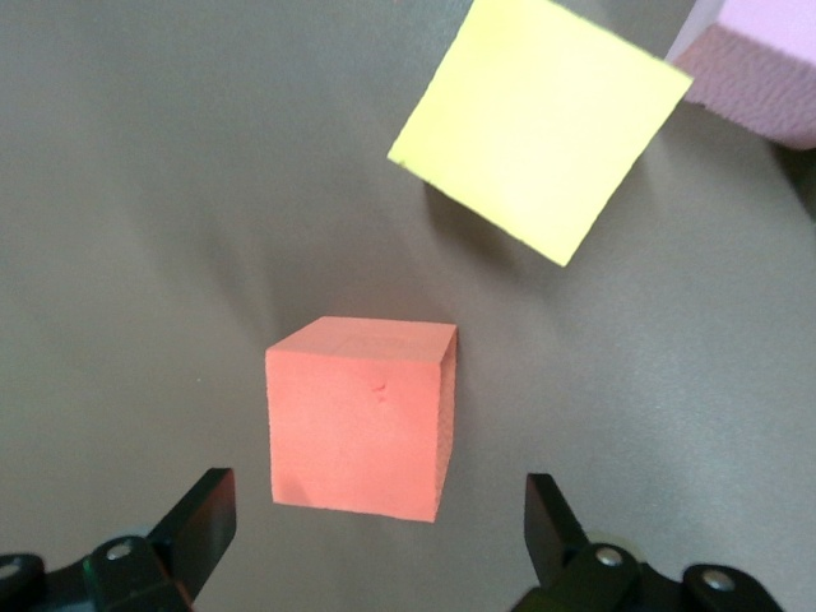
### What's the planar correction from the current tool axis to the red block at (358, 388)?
8 millimeters left, then 36 millimeters up

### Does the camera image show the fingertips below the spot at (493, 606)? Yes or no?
no

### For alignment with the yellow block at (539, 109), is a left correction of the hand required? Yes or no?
no

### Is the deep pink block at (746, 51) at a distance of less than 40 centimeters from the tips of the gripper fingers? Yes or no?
yes

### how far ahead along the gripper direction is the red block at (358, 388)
7 millimeters

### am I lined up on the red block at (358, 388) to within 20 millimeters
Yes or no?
no

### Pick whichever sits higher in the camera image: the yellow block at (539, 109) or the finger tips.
the yellow block at (539, 109)

